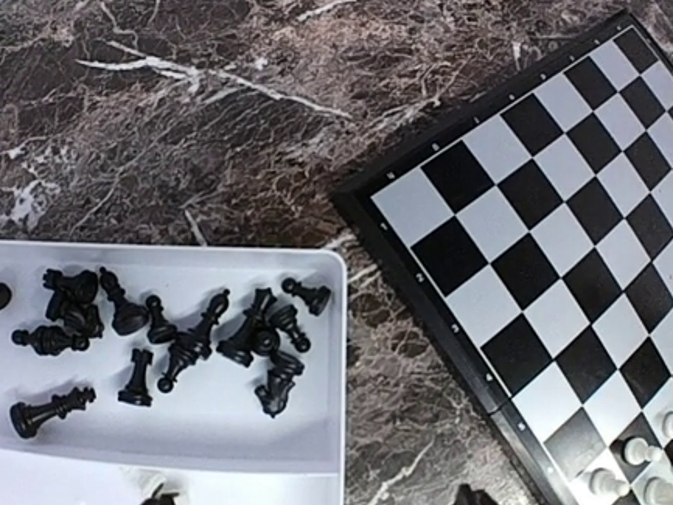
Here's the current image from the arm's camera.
1. From where this photo was taken, how far away is the spot at (372, 252)?
A. 476 mm
B. 274 mm
B
2. what depth is the spot at (274, 362) at
A. 255 mm
B. 54 mm
C. 117 mm
A
3. Compute the depth of the spot at (75, 45) in camera coordinates.
A. 533 mm
B. 288 mm
C. 155 mm
B
